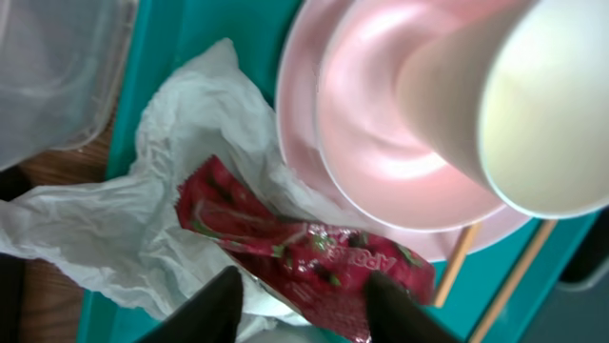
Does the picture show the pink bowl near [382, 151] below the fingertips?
No.
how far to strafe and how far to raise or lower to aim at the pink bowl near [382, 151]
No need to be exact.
Right 46mm, then up 2mm.
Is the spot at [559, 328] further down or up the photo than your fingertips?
Down.
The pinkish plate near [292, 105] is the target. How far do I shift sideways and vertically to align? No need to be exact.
Left 6mm, then up 33mm.
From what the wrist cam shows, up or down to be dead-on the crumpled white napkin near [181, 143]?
Up.
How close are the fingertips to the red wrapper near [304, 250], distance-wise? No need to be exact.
47mm.
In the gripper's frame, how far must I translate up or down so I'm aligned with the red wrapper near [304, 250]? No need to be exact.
Down 22mm.
